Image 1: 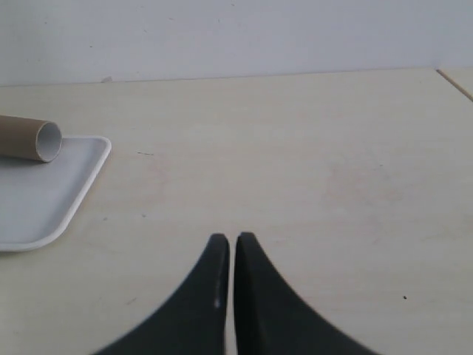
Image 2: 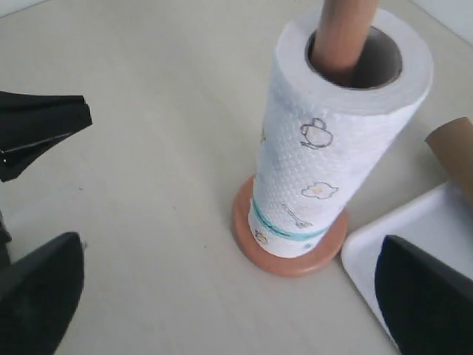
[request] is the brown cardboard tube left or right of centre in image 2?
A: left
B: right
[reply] B
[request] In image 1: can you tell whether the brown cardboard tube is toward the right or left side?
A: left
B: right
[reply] A
